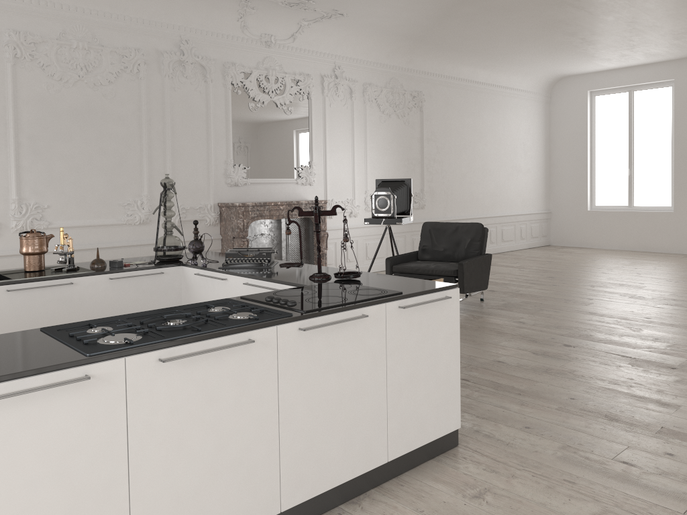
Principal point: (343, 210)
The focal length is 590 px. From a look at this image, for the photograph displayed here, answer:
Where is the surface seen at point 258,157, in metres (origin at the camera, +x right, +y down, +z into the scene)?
(-1.18, -0.73, 8.26)

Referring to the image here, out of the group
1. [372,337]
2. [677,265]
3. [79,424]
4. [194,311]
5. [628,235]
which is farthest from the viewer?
[628,235]

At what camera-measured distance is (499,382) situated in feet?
13.9

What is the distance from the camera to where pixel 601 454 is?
3.09m

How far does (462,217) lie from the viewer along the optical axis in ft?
37.5

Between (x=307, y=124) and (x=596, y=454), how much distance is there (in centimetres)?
655

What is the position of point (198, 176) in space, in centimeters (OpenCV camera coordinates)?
(-187, -43, 763)

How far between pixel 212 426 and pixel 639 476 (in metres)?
2.08

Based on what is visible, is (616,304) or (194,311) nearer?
(194,311)

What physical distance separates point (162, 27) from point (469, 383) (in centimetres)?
554

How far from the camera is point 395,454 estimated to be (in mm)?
2868

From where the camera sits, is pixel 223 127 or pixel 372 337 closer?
pixel 372 337

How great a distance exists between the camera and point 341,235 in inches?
366

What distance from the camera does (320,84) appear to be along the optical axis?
8988 millimetres

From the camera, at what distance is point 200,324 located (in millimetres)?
2326

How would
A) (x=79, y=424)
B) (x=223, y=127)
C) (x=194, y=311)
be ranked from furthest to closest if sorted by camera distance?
1. (x=223, y=127)
2. (x=194, y=311)
3. (x=79, y=424)

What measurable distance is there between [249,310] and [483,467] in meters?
1.46

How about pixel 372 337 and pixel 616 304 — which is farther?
pixel 616 304

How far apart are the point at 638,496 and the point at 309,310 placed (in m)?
1.72

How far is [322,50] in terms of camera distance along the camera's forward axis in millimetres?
8973

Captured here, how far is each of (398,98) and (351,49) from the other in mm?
1338

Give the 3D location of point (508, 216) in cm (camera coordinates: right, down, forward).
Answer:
(349, 13, 1253)

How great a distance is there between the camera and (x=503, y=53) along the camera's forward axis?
35.7 ft
